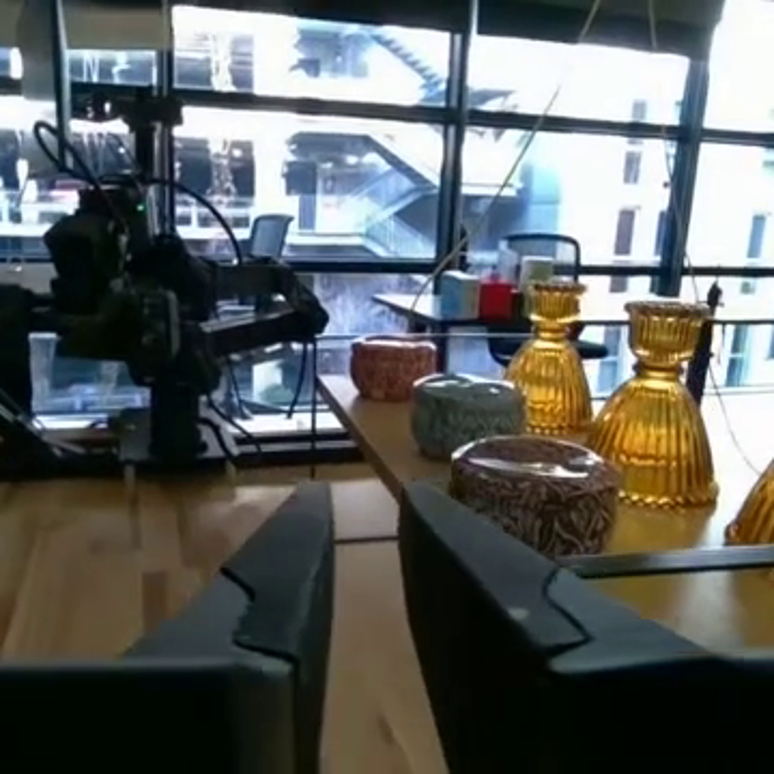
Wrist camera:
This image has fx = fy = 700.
Set the gripper width for the pink holder: how wide is it? Tell me briefly. The pink holder: about 0.060 meters.
